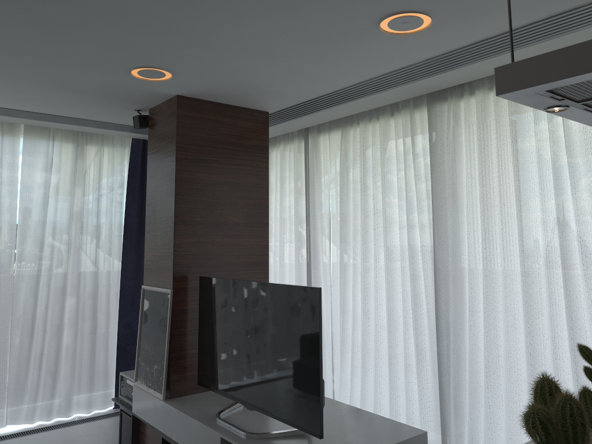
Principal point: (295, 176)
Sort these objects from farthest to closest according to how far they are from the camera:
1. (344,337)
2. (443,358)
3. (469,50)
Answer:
(344,337) > (443,358) > (469,50)

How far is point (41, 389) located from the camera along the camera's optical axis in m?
4.39

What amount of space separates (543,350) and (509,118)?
4.55 feet

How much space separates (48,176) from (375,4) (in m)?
3.50

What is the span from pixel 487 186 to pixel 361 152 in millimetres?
1180

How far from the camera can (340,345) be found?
4.20 metres

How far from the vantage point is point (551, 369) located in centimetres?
291

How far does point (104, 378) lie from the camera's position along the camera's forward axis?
4692 mm

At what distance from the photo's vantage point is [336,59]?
9.62ft

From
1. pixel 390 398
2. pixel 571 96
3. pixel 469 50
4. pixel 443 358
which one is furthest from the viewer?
pixel 390 398

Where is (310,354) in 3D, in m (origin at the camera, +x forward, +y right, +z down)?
(2.51, 0.07, 0.87)

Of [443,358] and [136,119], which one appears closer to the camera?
[443,358]

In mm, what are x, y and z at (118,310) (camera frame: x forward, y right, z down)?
(4825, -1674, 1269)

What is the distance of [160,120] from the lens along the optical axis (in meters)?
3.79

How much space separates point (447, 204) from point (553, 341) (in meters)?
1.07

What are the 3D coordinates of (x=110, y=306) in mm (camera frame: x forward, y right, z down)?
(4799, -1747, 1219)

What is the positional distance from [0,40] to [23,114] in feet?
5.35

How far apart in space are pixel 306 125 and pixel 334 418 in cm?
247

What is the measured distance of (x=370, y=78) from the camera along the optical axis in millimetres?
3285

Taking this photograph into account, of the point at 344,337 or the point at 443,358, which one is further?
the point at 344,337

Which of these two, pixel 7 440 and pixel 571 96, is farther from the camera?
pixel 7 440

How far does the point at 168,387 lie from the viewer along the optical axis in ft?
11.0

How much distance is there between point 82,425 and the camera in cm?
430
